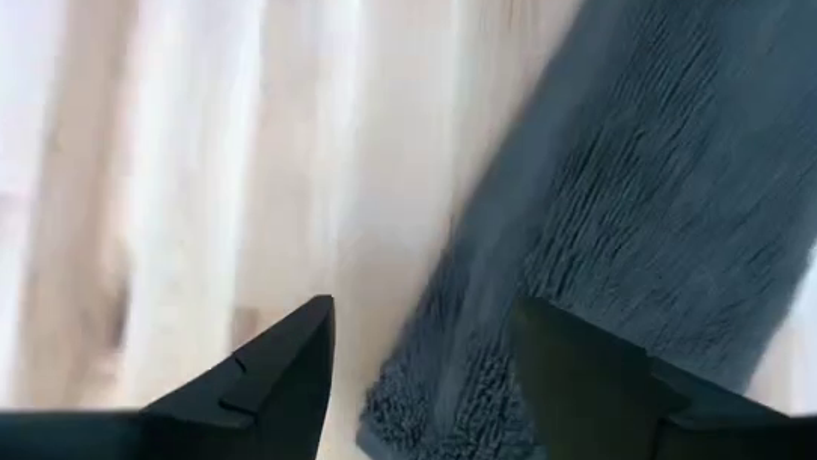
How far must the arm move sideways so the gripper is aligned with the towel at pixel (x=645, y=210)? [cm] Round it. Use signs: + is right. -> +11
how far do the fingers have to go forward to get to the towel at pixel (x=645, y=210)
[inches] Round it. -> 5
